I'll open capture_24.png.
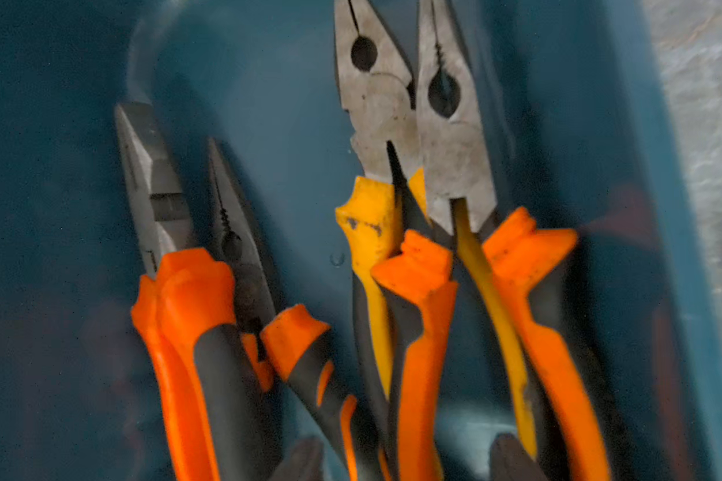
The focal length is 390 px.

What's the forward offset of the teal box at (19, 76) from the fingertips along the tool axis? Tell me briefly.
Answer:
6.2 cm in the pointing direction.
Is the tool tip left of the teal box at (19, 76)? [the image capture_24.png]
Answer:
no
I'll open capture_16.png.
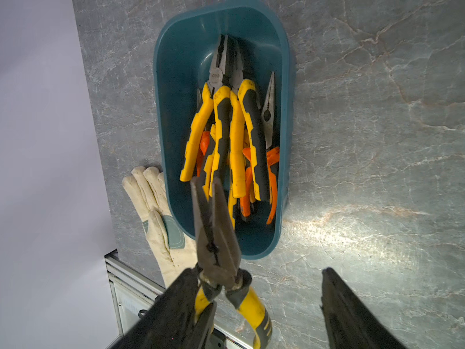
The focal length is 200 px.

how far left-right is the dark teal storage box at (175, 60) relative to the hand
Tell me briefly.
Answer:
10.0 cm to the left or so.
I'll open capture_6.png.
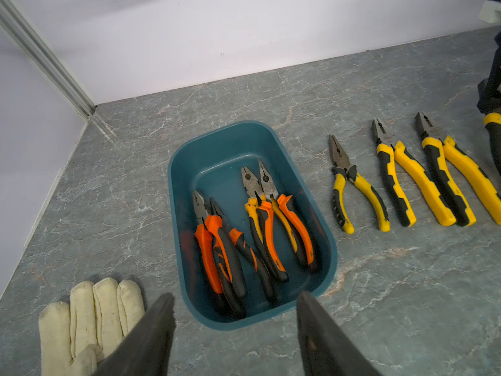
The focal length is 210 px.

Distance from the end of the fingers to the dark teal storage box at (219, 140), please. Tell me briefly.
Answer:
roughly 27.2 cm
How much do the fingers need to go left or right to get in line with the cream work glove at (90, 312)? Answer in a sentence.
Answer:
It comes to 18.4 cm to the left.
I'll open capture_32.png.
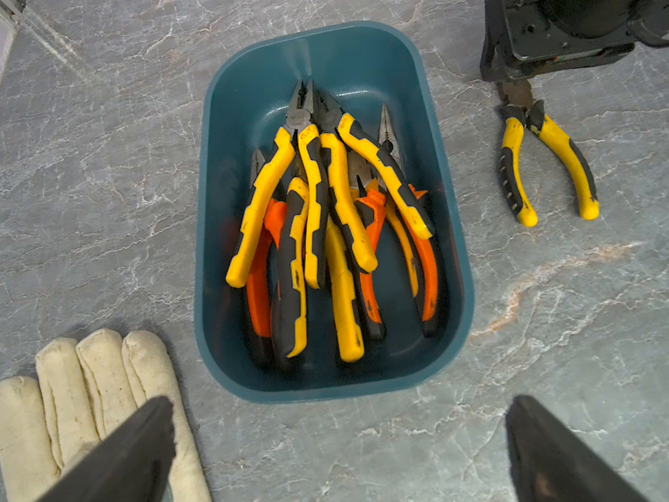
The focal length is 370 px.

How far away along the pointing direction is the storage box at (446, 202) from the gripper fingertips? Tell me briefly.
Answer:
13.8 cm in the pointing direction.
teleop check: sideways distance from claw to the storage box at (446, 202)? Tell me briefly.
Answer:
Around 6.9 cm to the right.
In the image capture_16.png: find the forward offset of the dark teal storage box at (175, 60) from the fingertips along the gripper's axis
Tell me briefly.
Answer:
Looks like 20.5 cm.
